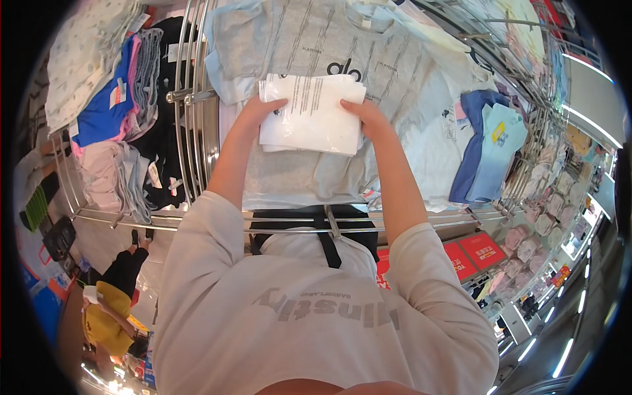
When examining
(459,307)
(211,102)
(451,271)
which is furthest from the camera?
(211,102)

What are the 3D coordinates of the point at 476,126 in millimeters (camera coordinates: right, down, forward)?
(573, -250, 562)

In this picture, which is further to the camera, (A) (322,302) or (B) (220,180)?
(B) (220,180)

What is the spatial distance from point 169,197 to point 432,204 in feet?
3.079

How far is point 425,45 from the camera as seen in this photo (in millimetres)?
382

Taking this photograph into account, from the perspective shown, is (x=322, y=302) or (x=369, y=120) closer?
(x=322, y=302)

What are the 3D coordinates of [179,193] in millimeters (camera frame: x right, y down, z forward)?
(-385, -2, 447)

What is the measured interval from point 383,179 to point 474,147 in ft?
1.769

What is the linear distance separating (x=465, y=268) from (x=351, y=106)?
6.967ft

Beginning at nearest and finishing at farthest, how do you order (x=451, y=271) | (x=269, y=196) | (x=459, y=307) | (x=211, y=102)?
(x=459, y=307)
(x=451, y=271)
(x=211, y=102)
(x=269, y=196)

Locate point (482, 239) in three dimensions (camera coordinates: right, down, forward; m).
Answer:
(2.155, 0.613, 2.038)

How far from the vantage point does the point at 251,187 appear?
0.575 meters

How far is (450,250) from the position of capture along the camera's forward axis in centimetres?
183.1

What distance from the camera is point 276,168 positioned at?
57.0 cm

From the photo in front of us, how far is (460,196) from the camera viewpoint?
729mm

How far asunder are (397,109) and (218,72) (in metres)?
0.474

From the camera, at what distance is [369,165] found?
1.913ft

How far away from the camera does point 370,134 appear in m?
0.445

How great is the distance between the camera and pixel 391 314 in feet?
0.837

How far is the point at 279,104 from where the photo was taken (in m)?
0.415

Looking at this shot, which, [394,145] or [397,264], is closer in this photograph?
[397,264]

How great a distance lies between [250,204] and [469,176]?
0.871 m

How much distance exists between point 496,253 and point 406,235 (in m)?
2.762
